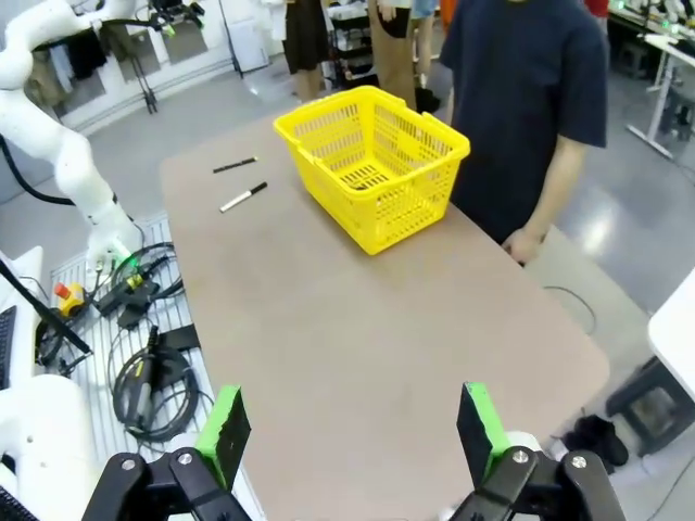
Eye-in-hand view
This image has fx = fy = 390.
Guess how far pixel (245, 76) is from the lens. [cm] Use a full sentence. Measured from the camera, pixel (245, 76) is 381 centimeters away.
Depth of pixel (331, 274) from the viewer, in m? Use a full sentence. The camera sees pixel (331, 274) at a depth of 0.75 meters.
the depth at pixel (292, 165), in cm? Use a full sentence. Pixel (292, 165) appears at a camera distance of 101 centimeters.
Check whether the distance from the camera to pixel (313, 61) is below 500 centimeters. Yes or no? yes
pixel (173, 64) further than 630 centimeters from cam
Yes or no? no
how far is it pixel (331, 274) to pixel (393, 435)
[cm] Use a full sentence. As the crow flies, pixel (331, 274) to pixel (393, 435) is 33 centimeters.
